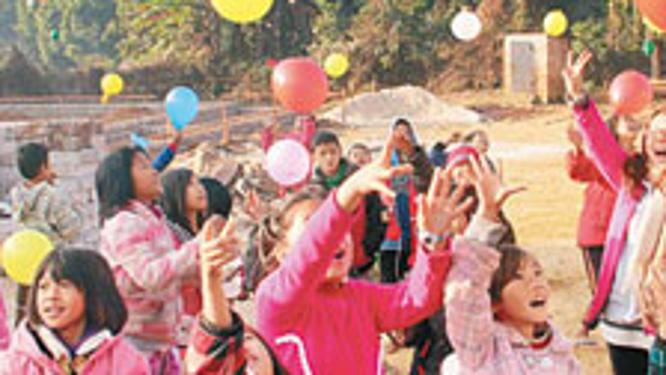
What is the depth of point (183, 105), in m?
5.84
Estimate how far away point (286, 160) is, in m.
5.32
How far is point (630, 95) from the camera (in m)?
6.39
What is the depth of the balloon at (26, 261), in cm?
381.6
